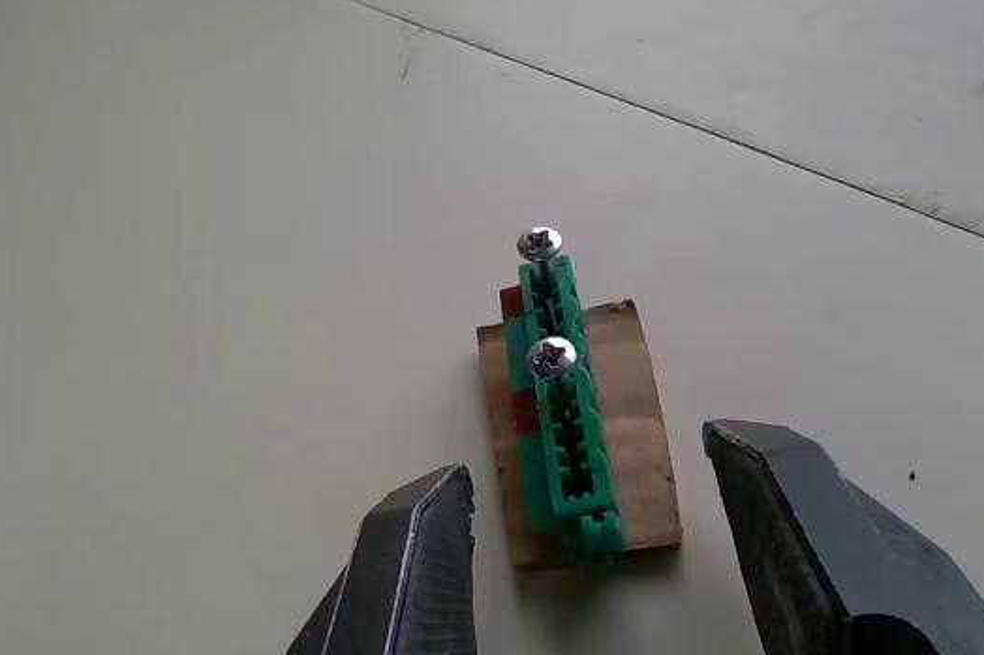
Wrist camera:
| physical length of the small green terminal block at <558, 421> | 4.3 cm |
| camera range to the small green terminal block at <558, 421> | 9.8 cm |
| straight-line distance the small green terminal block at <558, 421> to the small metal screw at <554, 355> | 0.9 cm |
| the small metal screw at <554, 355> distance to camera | 9.9 cm |
